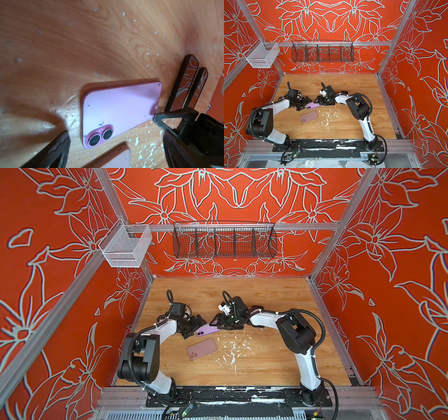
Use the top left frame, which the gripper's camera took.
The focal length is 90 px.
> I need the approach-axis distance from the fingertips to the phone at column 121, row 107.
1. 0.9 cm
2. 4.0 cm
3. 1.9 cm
2
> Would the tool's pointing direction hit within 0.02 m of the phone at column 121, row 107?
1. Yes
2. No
1
